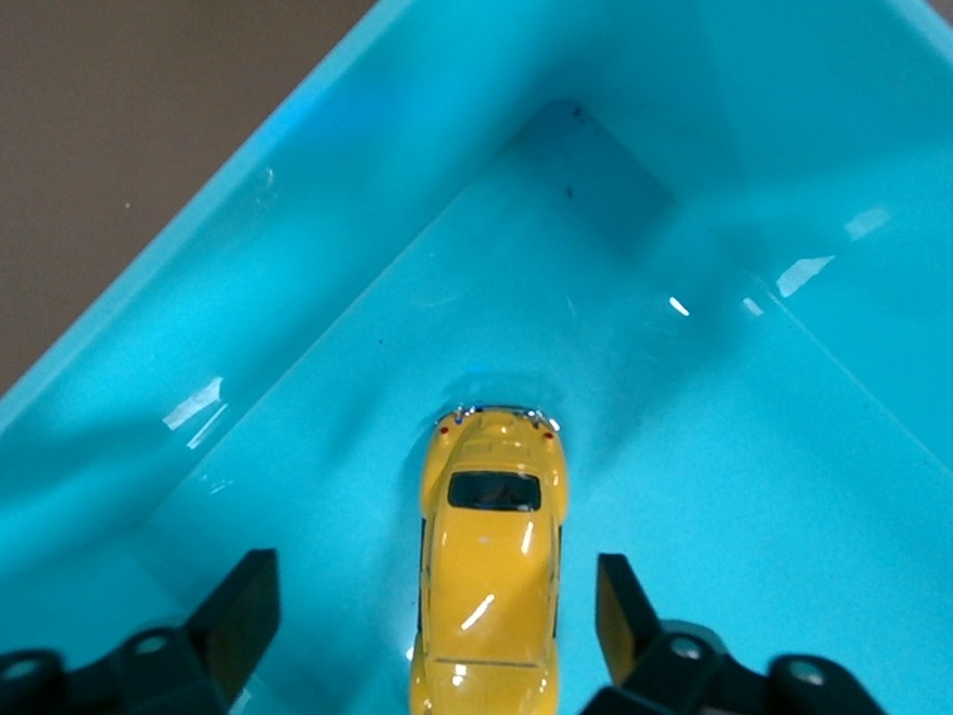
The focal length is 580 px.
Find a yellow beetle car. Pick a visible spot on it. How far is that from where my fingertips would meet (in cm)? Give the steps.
Where the fingertips would meet: at (442, 569), depth ≈ 16.4 cm
Yellow beetle car: at (489, 574), depth ≈ 16.7 cm
Forward = object depth - fingertip depth = 16.7 - 16.4 = 0.3 cm
Right of the fingertips ≈ 1.3 cm
Down from the fingertips ≈ 0.3 cm
Distance = √(forward² + right² + down²) = √(0.3² + 1.3² + 0.3²) = 1.4 cm
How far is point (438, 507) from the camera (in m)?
0.17
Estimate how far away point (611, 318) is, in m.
0.20
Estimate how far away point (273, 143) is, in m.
0.10
